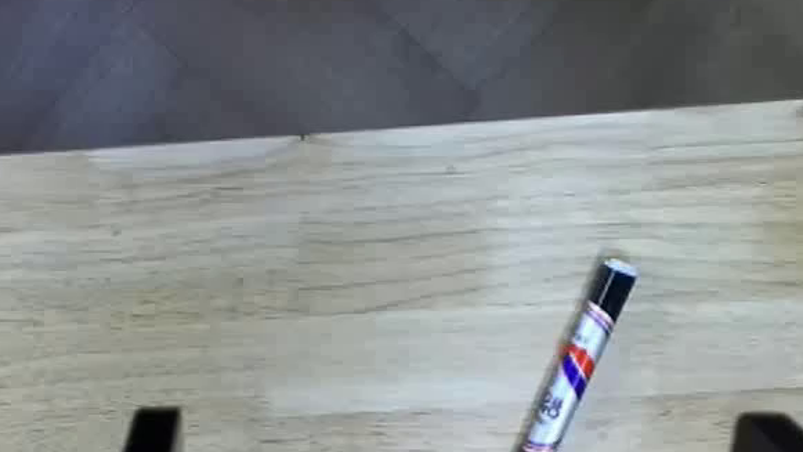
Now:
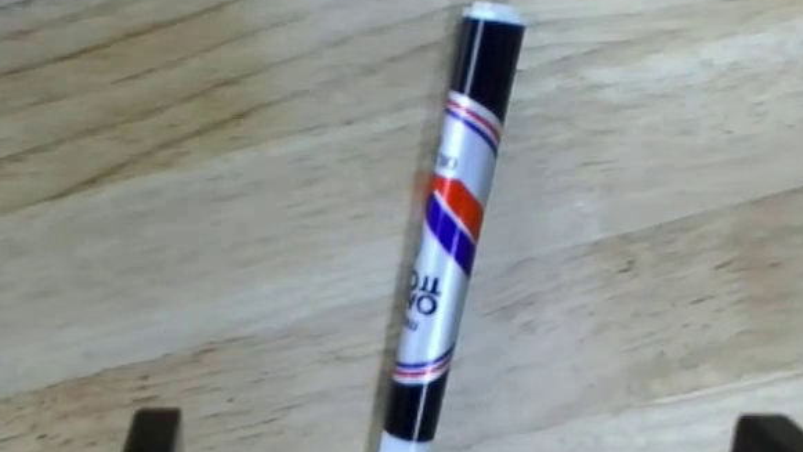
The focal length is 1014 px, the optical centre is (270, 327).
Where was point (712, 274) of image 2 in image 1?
[711, 427]
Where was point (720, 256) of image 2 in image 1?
[718, 417]
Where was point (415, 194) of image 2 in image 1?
[557, 350]
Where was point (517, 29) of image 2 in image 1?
[632, 278]
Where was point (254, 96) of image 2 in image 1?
[480, 281]
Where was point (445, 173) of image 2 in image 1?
[577, 343]
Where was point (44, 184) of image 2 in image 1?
[354, 304]
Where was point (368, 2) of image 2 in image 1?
[554, 244]
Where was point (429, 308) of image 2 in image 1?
[554, 415]
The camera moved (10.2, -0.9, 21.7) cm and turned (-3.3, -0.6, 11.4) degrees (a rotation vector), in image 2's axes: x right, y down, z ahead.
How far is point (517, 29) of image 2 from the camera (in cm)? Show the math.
Same point in image 1: (632, 278)
Lens distortion: small
Corrected for the turn = (632, 278) rotated by (3.3, 0.6, -11.4) degrees = (623, 147)
Disparity in y = 147 - 29 = 118 px
Pixels from centre = 147 - 327 = -180 px
Depth = (focal length * move down - pixels from centre * move ahead) / disparity = (1014 * (-0.9) - (-180) * 21.7) / 118 = (-912.6 - (-3906)) / 118 = 2993.4 / 118 = 25.4 cm
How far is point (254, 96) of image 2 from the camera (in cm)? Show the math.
Same point in image 1: (480, 281)
Lens distortion: small
Corrected for the turn = (480, 281) rotated by (3.3, 0.6, -11.4) degrees = (473, 180)
Disparity in x = 473 - 254 = 219 px
Pixels from centre = 473 - 270 = 203 px
Depth = (focal length * move right - pixels from centre * move ahead) / disparity = (1014 * 10.2 - 203 * 21.7) / 219 = (10342.8 - 4405.1) / 219 = 5937.7 / 219 = 27.1 cm
